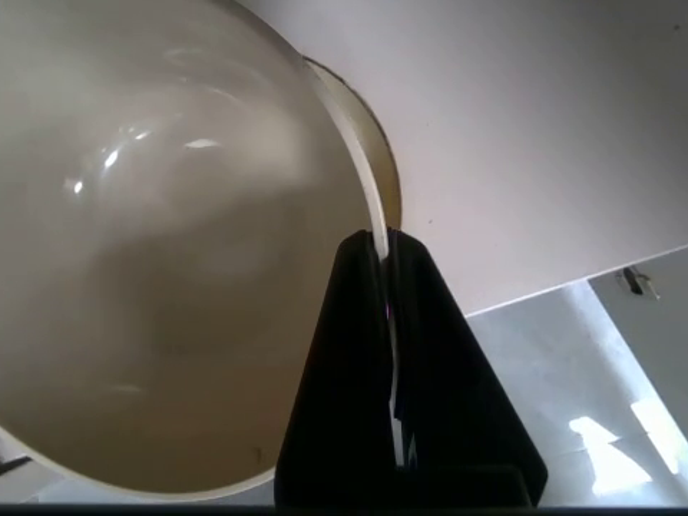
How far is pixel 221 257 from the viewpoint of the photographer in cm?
18.0

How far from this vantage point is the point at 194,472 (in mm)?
142

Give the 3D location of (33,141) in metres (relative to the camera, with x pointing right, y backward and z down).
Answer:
(-0.104, -0.157, -0.039)

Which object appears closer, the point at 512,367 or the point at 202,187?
the point at 202,187

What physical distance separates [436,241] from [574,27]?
0.314 ft

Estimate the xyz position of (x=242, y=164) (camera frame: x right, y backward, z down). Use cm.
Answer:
(-3.6, -17.1, -3.4)

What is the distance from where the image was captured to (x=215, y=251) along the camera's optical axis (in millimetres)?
180

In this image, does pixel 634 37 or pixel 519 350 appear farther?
pixel 519 350

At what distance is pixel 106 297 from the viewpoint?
0.176 metres

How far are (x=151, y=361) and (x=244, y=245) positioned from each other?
0.055 metres

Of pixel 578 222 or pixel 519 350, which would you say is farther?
pixel 519 350

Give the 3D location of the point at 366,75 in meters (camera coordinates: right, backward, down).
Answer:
(0.009, -0.193, -0.075)

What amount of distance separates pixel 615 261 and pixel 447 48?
0.104 metres

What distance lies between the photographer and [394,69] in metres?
0.191

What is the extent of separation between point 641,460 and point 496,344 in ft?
0.676

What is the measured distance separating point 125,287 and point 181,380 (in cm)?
4.2

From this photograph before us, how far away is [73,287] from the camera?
6.78 inches

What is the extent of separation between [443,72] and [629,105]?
6.9cm

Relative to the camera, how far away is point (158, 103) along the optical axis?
164 mm

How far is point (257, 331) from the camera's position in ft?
0.574

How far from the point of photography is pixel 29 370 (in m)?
0.156
